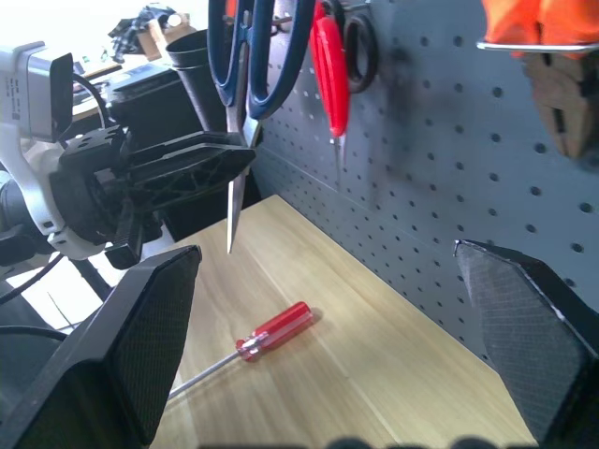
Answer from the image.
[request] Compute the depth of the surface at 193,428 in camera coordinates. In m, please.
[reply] 0.333
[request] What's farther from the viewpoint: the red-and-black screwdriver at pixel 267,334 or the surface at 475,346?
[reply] red-and-black screwdriver at pixel 267,334
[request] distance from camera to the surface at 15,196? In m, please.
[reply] 0.221
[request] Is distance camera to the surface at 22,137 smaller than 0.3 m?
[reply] yes
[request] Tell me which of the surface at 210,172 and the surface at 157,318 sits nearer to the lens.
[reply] surface at 157,318
